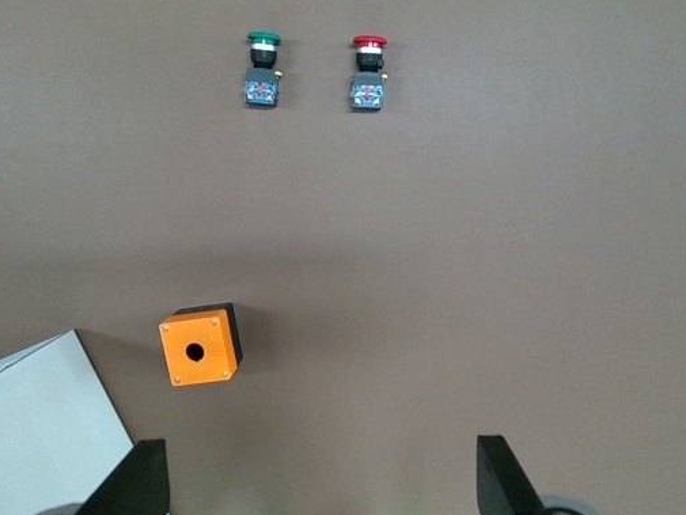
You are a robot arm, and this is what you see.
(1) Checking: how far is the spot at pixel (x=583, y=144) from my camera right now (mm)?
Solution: Estimated at 607 millimeters.
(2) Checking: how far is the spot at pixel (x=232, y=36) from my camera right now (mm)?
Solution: Estimated at 607 millimeters.
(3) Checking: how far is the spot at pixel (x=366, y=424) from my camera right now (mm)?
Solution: Estimated at 690 millimeters.
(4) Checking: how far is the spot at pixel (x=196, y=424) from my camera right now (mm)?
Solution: Estimated at 704 millimeters.
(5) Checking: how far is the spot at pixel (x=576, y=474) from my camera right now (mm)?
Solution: Estimated at 688 millimeters.
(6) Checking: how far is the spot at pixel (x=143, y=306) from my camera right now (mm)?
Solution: Estimated at 676 millimeters.
